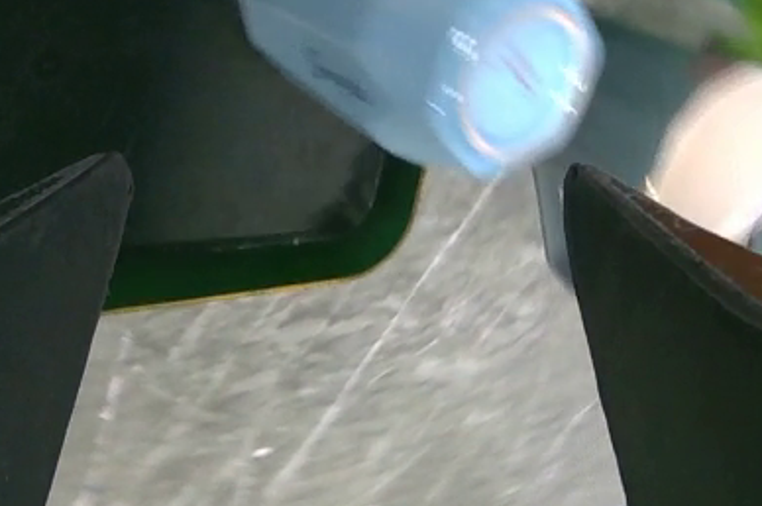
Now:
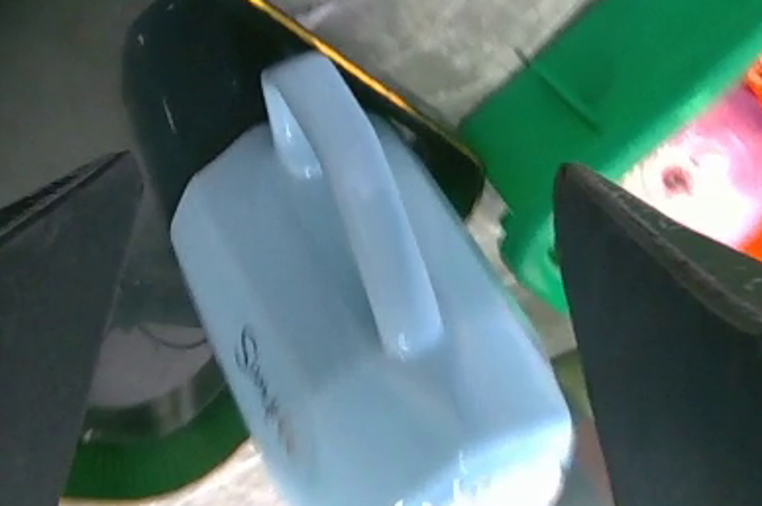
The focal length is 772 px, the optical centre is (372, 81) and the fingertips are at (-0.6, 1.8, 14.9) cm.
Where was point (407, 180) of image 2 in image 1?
out of view
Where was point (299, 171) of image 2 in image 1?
out of view
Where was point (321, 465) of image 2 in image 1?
[378, 88]
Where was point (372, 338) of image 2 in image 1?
out of view
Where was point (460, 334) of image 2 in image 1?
out of view
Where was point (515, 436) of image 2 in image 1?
out of view
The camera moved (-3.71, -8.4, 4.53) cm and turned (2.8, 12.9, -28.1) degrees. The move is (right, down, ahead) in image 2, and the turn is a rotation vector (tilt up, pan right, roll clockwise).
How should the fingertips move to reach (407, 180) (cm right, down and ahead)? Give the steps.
Same point in image 1: out of view, so can't triangulate
Depth by eye ≈ 21.1 cm
Right of the camera = (x − centre x) × depth / focal length = (407 − 372) × 21.1 / 772 = 1.0 cm
Down from the camera = (y − centre y) × depth / focal length = (180 − 81) × 21.1 / 772 = 2.7 cm
From the fingertips = (right, down, depth) − fingertips = (1.0, 2.7, 21.1) − (-0.6, 1.8, 14.9) = (1.6, 0.9, 6.2) cm
Would the fingertips close on that exact spot? no
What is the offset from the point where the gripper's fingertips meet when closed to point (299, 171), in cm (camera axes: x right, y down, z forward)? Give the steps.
Same point in image 1: out of view, so can't triangulate
Depth by eye ≈ 21.0 cm
Right of the camera = (x − centre x) × depth / focal length = (299 − 372) × 21.0 / 772 = -2.0 cm
Down from the camera = (y − centre y) × depth / focal length = (171 − 81) × 21.0 / 772 = 2.4 cm
From the fingertips = (right, down, depth) − fingertips = (-2.0, 2.4, 21.0) − (-0.6, 1.8, 14.9) = (-1.4, 0.6, 6.1) cm
Would the fingertips close on that exact spot? no
